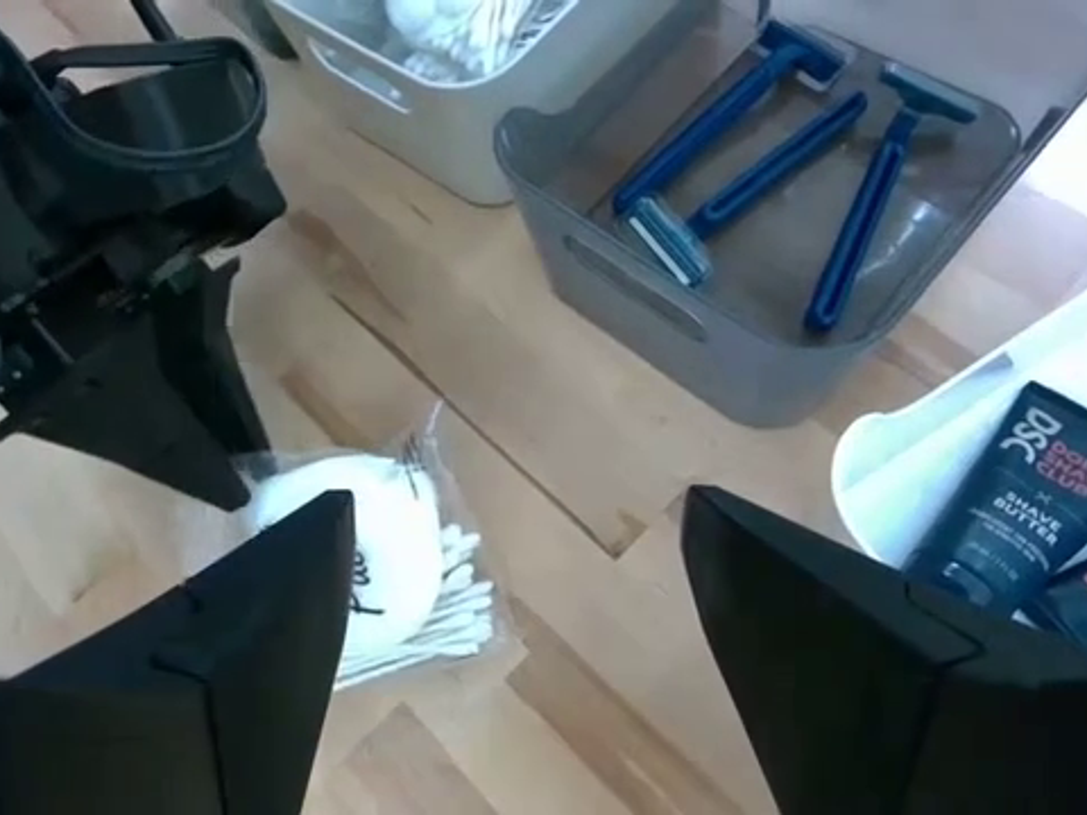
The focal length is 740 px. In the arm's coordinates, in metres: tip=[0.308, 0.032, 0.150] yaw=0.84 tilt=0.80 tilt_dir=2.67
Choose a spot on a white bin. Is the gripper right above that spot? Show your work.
White bin: pixel (426, 121)
Where the gripper would land: (618, 636)
Offset right in the image ≈ -0.054 m
Offset up in the image ≈ 0.186 m
Image right, in the arm's axes = (cos(yaw), sin(yaw)) = (cos(0.84), sin(0.84)) = (0.667, 0.745)
Image up, in the arm's axes = (-sin(yaw), cos(yaw)) = (-0.745, 0.667)
Move = offset right · image right + offset up · image up = -0.054 · (0.667, 0.745) + 0.186 · (-0.745, 0.667) = (-0.175, 0.084) m
New position = tip + move = (0.308, 0.032) + (-0.175, 0.084) = (0.133, 0.116) m
Length of the move = √((-0.175)² + 0.084²) = 0.194 m
Lined up (within 0.02 m)? 0.194 ≥ 0.02, so no
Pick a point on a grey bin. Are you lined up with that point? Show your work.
Grey bin: pixel (719, 331)
Where the gripper would land: (618, 636)
Offset right in the image ≈ 0.040 m
Offset up in the image ≈ 0.077 m
Image right, in the arm's axes = (cos(yaw), sin(yaw)) = (cos(0.84), sin(0.84)) = (0.667, 0.745)
Image up, in the arm's axes = (-sin(yaw), cos(yaw)) = (-0.745, 0.667)
Move = offset right · image right + offset up · image up = 0.040 · (0.667, 0.745) + 0.077 · (-0.745, 0.667) = (-0.031, 0.081) m
New position = tip + move = (0.308, 0.032) + (-0.031, 0.081) = (0.277, 0.113) m
Length of the move = √((-0.031)² + 0.081²) = 0.087 m
Lined up (within 0.02 m)? 0.087 ≥ 0.02, so no
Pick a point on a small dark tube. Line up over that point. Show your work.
Small dark tube: pixel (1065, 472)
Where the gripper would land: (618, 636)
Offset right in the image ≈ 0.144 m
Offset up in the image ≈ 0.045 m
Image right, in the arm's axes = (cos(yaw), sin(yaw)) = (cos(0.84), sin(0.84)) = (0.667, 0.745)
Image up, in the arm's axes = (-sin(yaw), cos(yaw)) = (-0.745, 0.667)
Move = offset right · image right + offset up · image up = 0.144 · (0.667, 0.745) + 0.045 · (-0.745, 0.667) = (0.063, 0.137) m
New position = tip + move = (0.308, 0.032) + (0.063, 0.137) = (0.371, 0.169) m
Length of the move = √(0.063² + 0.137²) = 0.151 m
Lined up already (within 0.02 m)? 0.151 ≥ 0.02, so no
